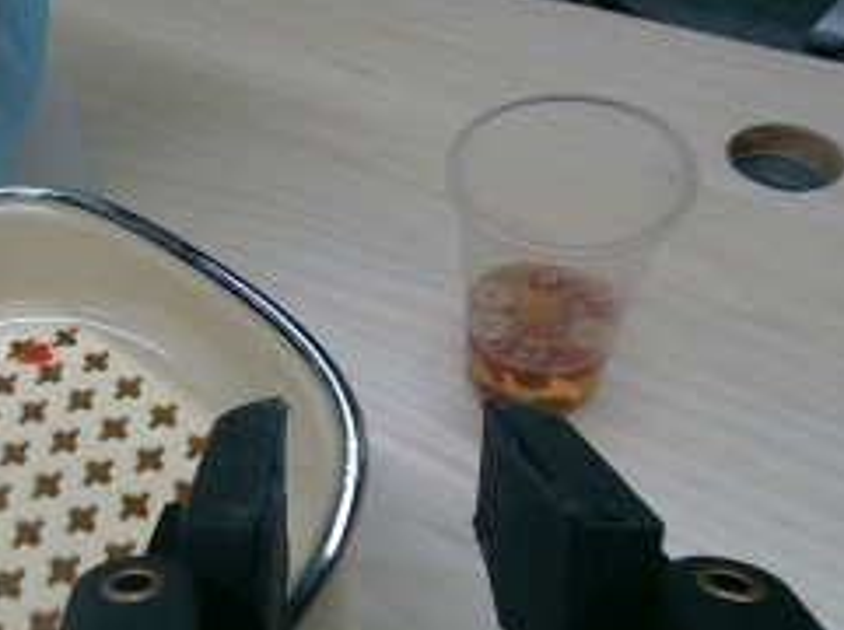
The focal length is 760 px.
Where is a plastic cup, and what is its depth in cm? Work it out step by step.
Pixel: (569, 166)
Opposite edges: (572, 96), (572, 407)
Apparent size = 407 − 96 = 311 px
Physical size ≈ 10.2 cm
Depth = focal length × physical size ÷ apparent size = 760 × 10.2 ÷ 311 = 24.9 cm
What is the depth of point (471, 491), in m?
0.262
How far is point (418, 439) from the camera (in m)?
0.277
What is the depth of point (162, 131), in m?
0.407
